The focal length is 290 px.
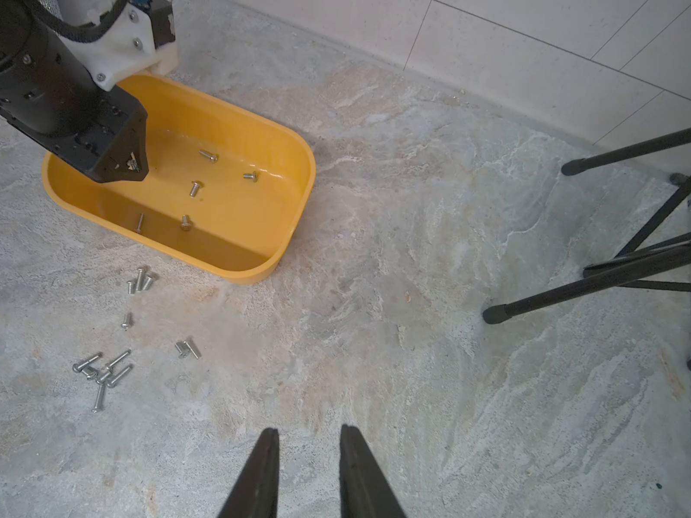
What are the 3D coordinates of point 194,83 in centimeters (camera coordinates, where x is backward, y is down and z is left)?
(-38.8, -22.5, 20.9)

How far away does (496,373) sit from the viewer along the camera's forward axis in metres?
0.34

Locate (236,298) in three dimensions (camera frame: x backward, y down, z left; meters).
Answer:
(-0.306, 0.041, 0.122)

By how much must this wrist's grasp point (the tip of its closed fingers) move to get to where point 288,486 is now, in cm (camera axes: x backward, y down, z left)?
(-16.9, 14.5, 4.3)

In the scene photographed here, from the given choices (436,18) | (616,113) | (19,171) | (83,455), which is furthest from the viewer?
(616,113)

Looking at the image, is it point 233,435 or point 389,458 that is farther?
point 389,458

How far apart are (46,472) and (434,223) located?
46.8 centimetres

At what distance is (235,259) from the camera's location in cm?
31.8

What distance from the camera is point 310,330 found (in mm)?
312

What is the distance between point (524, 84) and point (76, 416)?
66.3 centimetres

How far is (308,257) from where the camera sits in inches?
13.31

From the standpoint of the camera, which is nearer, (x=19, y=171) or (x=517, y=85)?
(x=19, y=171)

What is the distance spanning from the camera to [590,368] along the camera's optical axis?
1.193ft

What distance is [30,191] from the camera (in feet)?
0.98

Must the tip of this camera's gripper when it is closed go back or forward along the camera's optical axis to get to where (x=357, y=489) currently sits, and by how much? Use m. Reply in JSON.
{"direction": "back", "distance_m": 0.025}

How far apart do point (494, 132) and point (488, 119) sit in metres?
0.02

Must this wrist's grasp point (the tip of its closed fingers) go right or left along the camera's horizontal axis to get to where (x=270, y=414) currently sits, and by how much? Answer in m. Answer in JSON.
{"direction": "left", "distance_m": 0.065}

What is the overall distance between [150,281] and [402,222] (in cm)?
30.1

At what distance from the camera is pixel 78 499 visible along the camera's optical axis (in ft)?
0.73

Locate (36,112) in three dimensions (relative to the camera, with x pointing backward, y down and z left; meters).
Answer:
(-0.176, -0.093, 0.208)

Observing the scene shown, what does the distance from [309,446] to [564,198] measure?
44.1cm

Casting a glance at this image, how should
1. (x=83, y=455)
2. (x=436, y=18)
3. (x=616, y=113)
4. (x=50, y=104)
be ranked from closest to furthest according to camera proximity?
(x=50, y=104) → (x=83, y=455) → (x=436, y=18) → (x=616, y=113)

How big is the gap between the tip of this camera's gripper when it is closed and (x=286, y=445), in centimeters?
21.8

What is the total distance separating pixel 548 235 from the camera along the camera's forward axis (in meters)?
0.41

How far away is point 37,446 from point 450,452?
0.40 metres

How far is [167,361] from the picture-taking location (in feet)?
0.89

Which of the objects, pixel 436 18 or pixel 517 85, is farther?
pixel 517 85
